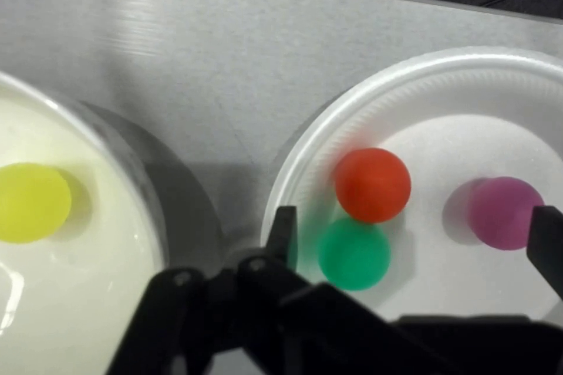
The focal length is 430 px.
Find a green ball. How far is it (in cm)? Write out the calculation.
Pixel: (355, 254)
Edge pixels: (317, 244), (389, 266)
Size in the image = sqrt((389 - 317)^2 + (266 - 244)^2) = 75 px
True size ≈ 4.2 cm
Depth = focal length * true size / size in the image = 430 * 4.2 / 75 = 24.1 cm
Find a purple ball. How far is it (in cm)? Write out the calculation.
Pixel: (504, 212)
Edge pixels: (486, 244), (515, 178)
Size in the image = sqrt((515 - 486)^2 + (244 - 178)^2) = 72 px
True size ≈ 4.0 cm
Depth = focal length * true size / size in the image = 430 * 4.0 / 72 = 23.9 cm
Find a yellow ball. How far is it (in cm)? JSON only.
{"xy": [23, 202], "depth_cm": 21.2}
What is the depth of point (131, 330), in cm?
9.1
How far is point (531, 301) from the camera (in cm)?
28.2
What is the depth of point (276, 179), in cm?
23.4
